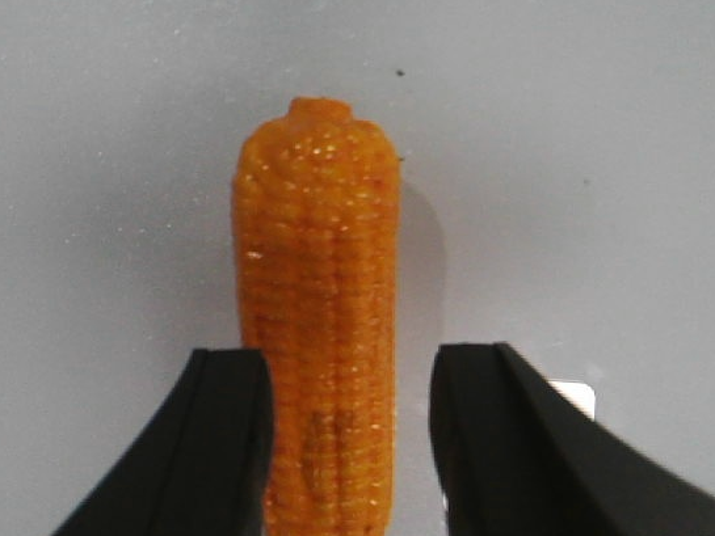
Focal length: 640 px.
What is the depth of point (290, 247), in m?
0.16
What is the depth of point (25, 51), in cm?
20.8
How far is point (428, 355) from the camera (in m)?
0.20
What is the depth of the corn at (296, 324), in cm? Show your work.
Physical span ≈ 4.0 cm
Endpoints: (242, 324), (394, 324)
Span in pixels = 394 − 242 = 152 px
Depth = focal length × physical span ÷ span in pixels = 640 × 4.0 ÷ 152 = 16.8 cm
